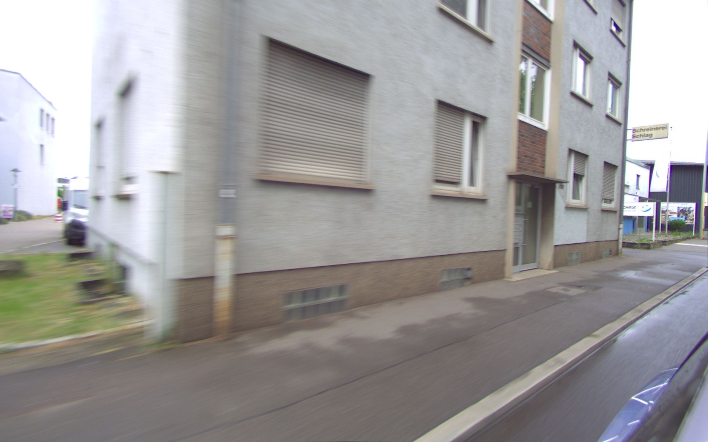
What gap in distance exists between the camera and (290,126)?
4568 mm

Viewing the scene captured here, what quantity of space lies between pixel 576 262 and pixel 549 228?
2080 millimetres

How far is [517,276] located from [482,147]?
115 inches

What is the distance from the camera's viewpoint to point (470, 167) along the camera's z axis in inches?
282

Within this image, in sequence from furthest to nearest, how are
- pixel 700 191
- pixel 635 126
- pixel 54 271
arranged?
pixel 700 191
pixel 635 126
pixel 54 271

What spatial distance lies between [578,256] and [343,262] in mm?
9044

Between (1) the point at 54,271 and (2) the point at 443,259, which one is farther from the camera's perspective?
(1) the point at 54,271

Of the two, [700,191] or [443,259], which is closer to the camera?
[443,259]

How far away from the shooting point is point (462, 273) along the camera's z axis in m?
6.96

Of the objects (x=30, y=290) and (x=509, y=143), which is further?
(x=509, y=143)

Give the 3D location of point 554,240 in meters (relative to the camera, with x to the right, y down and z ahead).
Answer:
(5.33, 0.59, 9.53)

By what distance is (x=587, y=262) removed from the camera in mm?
11013

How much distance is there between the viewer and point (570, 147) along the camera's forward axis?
10146 mm

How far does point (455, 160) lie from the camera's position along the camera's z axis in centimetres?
682

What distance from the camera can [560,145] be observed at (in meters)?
9.65

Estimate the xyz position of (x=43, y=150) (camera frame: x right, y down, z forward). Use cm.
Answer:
(-2935, -613, 3513)

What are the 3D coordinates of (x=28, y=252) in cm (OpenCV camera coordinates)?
(-908, 96, 1035)

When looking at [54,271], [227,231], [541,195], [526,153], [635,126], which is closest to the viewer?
[227,231]

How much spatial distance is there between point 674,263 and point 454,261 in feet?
31.7

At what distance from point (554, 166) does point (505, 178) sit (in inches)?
102

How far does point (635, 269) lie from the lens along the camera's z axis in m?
9.95

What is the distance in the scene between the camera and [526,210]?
872 centimetres

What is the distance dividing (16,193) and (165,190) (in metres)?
30.3
